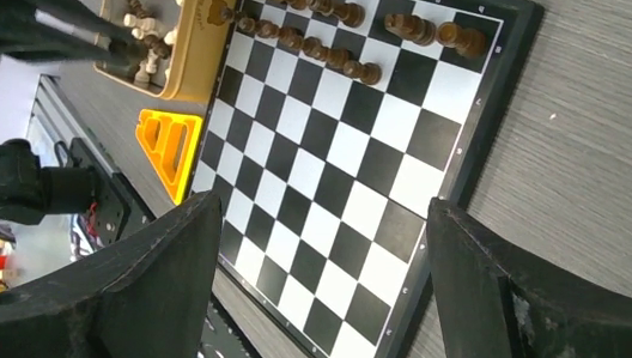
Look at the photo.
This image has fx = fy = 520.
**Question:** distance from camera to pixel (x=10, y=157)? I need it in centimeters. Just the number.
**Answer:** 61.6

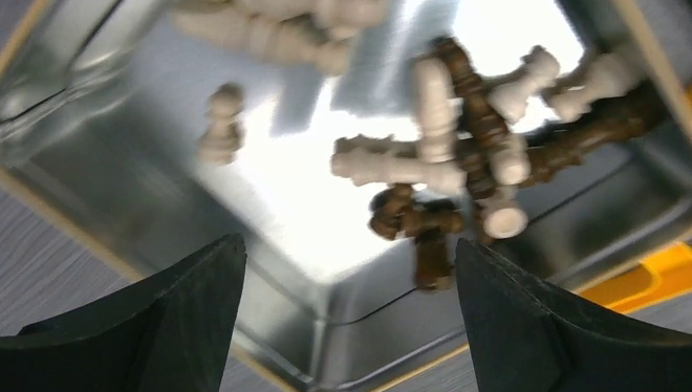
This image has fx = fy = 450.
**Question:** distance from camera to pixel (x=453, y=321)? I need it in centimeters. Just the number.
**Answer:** 19.7

